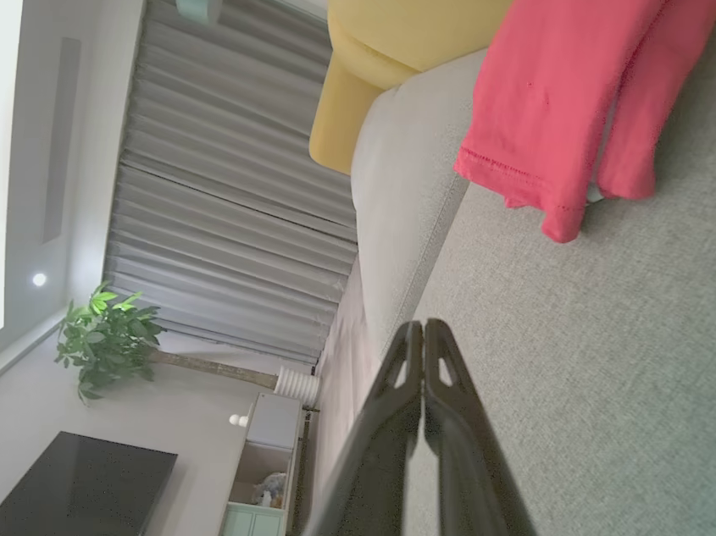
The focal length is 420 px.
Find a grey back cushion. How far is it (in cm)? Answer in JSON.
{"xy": [408, 187], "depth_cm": 73.4}
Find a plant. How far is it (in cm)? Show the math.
Position in the image: (108, 341)
Endpoints: (58, 355), (153, 322)
Span in the image = sqrt((153 - 58)^2 + (355 - 322)^2) = 101 px
Physical span ≈ 71.0 cm
Depth = focal length * physical span / span in the image = 420 * 71.0 / 101 = 295.2 cm
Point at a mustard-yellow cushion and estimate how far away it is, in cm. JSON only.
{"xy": [348, 94], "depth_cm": 261.9}
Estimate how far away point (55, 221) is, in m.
3.177
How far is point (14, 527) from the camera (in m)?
1.978
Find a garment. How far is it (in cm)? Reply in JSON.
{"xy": [608, 22], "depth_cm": 16.2}
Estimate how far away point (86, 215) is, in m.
3.373
